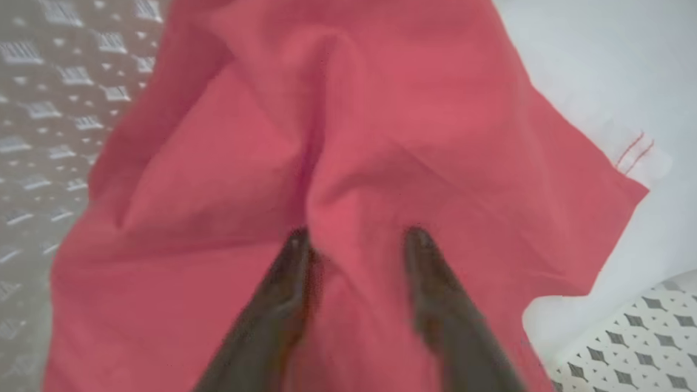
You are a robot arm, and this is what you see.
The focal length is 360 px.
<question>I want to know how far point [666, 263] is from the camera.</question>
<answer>It's 16.1 centimeters away.</answer>
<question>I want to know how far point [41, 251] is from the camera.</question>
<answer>It's 11.2 centimeters away.</answer>
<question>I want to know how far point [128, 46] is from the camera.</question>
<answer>It's 9.4 centimeters away.</answer>
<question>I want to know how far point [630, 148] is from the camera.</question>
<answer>It's 14.2 centimeters away.</answer>
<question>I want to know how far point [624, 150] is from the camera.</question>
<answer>It's 14.2 centimeters away.</answer>
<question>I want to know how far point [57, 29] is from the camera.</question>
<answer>It's 7.7 centimeters away.</answer>
